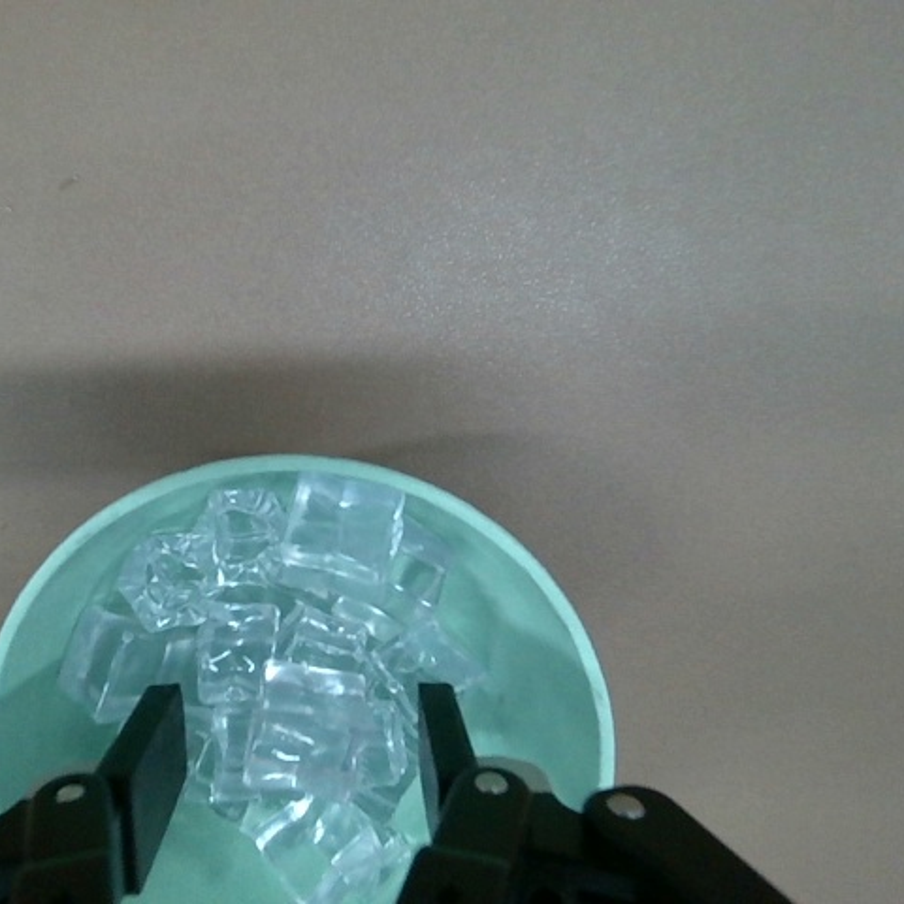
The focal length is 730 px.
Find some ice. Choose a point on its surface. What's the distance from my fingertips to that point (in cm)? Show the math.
Where the fingertips would meet: pixel (299, 720), depth ≈ 16.4 cm
Ice: pixel (236, 641), depth ≈ 18.7 cm
Ahead = object depth - fingertip depth = 18.7 - 16.4 = 2.3 cm
Right of the fingertips ≈ -1.8 cm
Down from the fingertips ≈ -1.2 cm
Total distance = √(ahead² + right² + down²) = √(2.3² + (-1.8)² + (-1.2)²) = 3.2 cm
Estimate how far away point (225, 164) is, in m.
0.188
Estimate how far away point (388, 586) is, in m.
0.182
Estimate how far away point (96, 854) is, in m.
0.093
